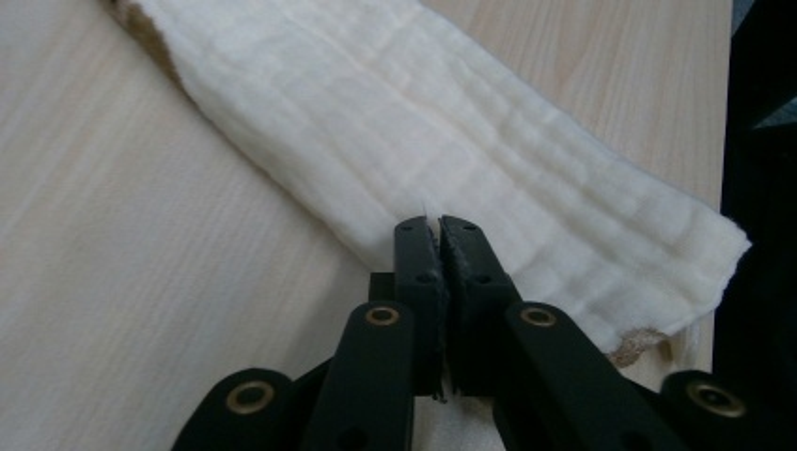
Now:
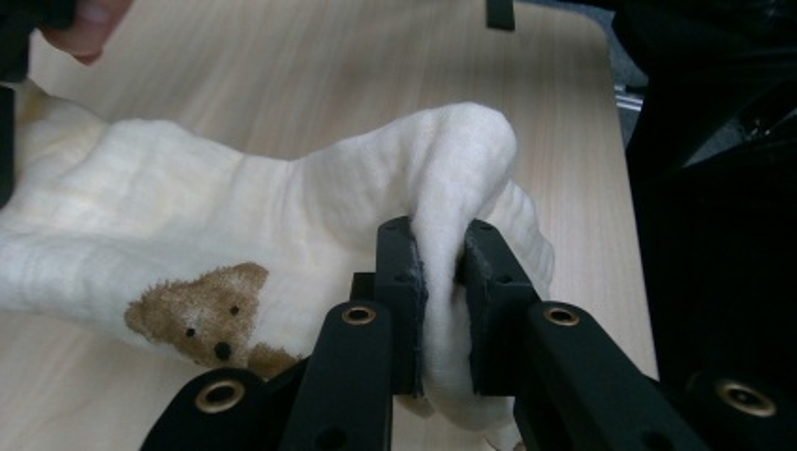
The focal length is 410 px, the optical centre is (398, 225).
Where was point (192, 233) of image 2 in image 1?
out of view
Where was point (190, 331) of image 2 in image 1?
moved
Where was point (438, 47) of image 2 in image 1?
out of view
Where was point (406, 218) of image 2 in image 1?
moved
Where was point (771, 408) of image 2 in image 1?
on the gripper
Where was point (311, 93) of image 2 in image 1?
out of view
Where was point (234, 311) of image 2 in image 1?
moved
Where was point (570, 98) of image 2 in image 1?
out of view
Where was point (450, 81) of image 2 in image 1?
out of view
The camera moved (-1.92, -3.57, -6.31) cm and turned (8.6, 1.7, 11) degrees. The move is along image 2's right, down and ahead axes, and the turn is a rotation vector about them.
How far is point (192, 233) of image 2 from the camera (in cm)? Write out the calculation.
In image 1: out of view, so can't triangulate
Depth ≈ 10.0 cm
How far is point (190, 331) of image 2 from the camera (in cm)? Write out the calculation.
In image 1: it moved, so can't triangulate
Depth ≈ 8.9 cm
